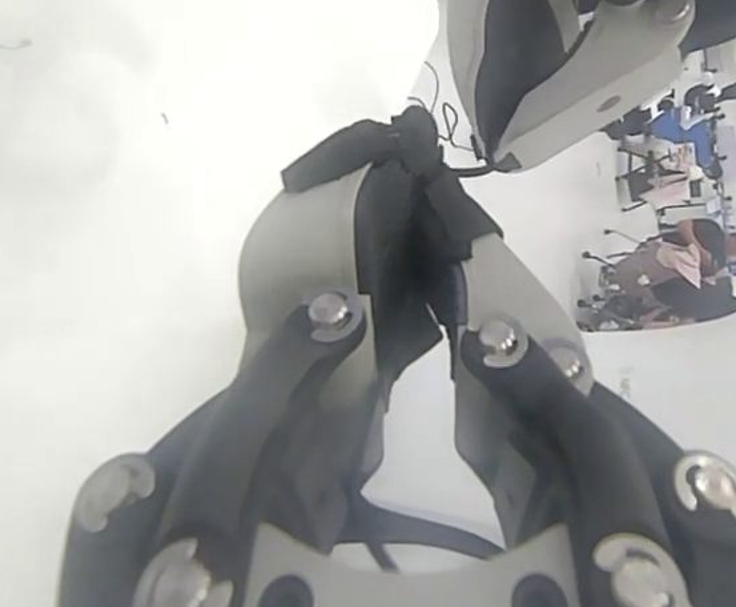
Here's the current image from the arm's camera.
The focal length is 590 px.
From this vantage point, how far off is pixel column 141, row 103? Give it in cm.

It's 38.7 centimetres away.

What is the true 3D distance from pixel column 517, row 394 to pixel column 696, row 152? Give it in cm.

Approximately 544.6 centimetres.

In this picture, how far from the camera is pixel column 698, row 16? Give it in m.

Roughly 0.116 metres.

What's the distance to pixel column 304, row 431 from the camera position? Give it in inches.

I'd say 3.5 inches.

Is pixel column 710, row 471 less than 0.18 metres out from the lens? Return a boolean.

true

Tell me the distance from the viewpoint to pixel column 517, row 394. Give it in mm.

Depth: 83 millimetres.

